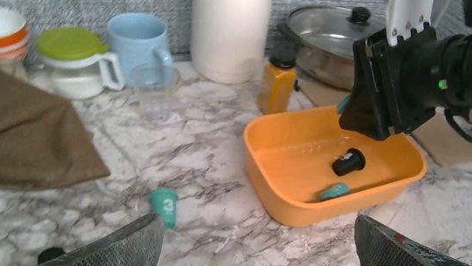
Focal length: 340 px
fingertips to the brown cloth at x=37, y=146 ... 400 millimetres
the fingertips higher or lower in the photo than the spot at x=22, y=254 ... higher
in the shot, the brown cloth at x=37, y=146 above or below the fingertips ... above
